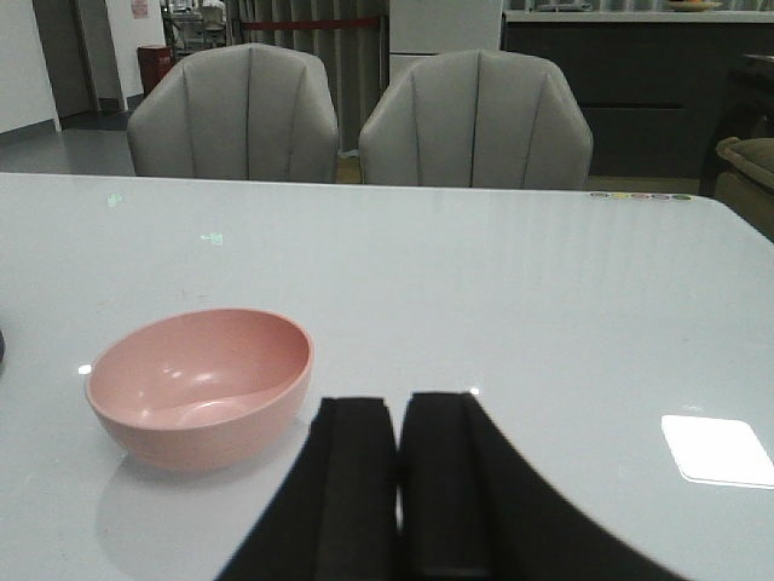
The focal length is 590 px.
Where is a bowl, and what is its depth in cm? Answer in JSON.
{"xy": [197, 390], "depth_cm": 41.1}
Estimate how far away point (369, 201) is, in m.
0.843
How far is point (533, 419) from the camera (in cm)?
40.7
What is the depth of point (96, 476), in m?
0.361
